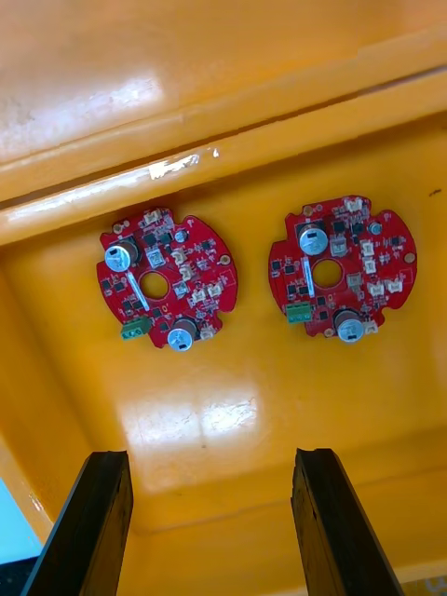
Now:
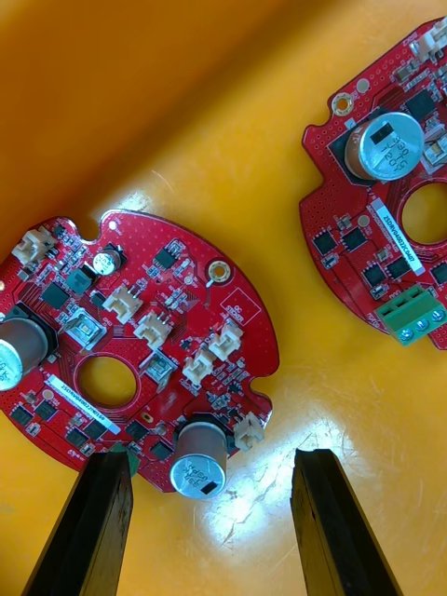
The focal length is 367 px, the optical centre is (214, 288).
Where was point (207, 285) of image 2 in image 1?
[217, 263]
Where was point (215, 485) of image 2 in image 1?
[185, 346]
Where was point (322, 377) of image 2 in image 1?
[250, 325]
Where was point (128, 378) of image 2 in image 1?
[164, 287]
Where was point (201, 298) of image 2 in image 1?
[212, 267]
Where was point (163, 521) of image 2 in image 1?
[146, 362]
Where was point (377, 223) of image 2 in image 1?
[302, 267]
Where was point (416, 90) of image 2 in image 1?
[340, 219]
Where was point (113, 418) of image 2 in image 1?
[148, 302]
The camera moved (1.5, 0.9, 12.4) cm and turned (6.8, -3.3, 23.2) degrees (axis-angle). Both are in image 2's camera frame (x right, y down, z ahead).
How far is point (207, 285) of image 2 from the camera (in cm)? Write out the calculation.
In image 1: (217, 263)
Lens distortion: small
Corrected for the turn = (217, 263) rotated by (-6.8, 3.3, -23.2) degrees = (236, 302)
Disparity in x = 236 - 207 = 29 px
Pixels from centre = 236 - 214 = 22 px
Depth = (focal length × move right - pixels from centre × move ahead) / disparity = (367 × 1.5 - 22 × 12.4) / 29 = (550.5 - 272.8) / 29 = 277.7 / 29 = 9.6 cm
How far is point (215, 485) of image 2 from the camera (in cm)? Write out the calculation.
In image 1: (185, 346)
Lens distortion: small
Corrected for the turn = (185, 346) rotated by (-6.8, 3.3, -23.2) degrees = (240, 393)
Disparity in y = 393 - 485 = -92 px
Pixels from centre = 393 - 288 = 105 px
Depth = (focal length × move down - pixels from centre × move ahead) / disparity = (367 × 0.9 - 105 × 12.4) / (-92) = (330.3 - 1302) / (-92) = -971.7 / (-92) = 10.6 cm
